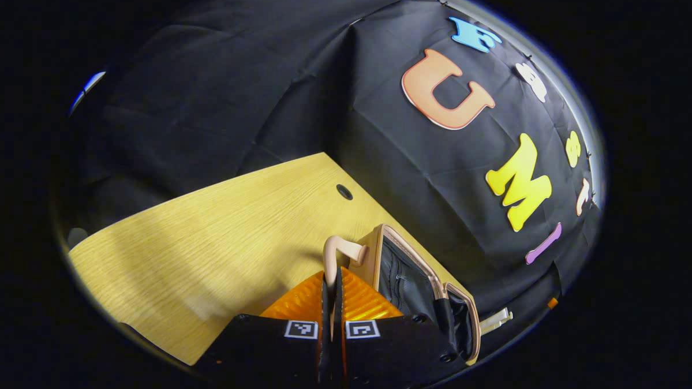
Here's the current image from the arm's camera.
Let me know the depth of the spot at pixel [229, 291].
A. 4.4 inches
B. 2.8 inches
A.
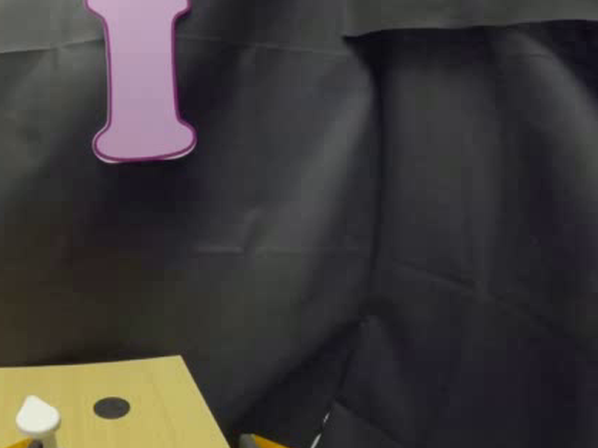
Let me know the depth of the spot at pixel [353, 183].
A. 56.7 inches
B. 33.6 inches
B.
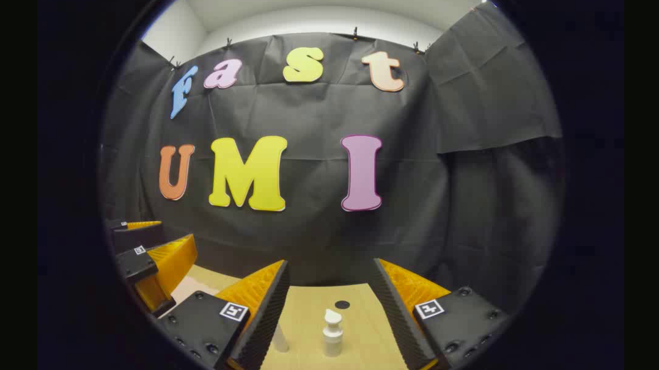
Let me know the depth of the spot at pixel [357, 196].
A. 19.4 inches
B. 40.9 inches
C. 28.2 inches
C.
